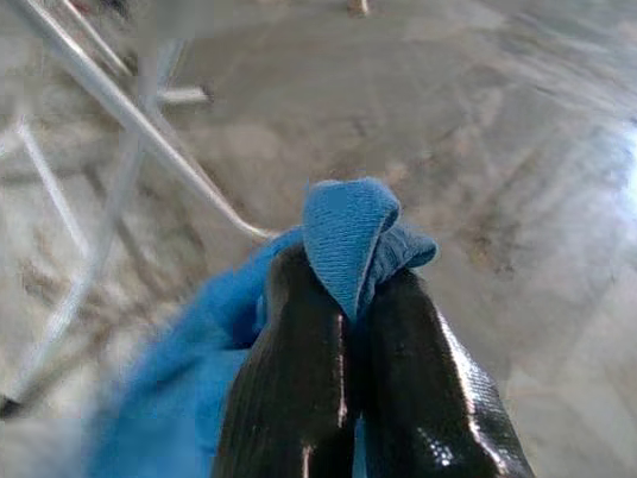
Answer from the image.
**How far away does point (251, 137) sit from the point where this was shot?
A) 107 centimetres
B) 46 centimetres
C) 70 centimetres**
A

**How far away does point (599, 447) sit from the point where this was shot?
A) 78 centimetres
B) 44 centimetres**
A

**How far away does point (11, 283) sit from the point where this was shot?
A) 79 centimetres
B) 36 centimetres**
A

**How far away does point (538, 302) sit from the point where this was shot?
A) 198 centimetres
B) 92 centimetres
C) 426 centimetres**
B

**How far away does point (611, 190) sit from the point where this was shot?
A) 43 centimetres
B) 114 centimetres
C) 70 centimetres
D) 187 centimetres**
B

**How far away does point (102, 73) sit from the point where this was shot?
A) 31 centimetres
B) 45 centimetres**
B

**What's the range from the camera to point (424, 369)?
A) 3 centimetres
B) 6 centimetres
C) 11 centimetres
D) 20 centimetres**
B

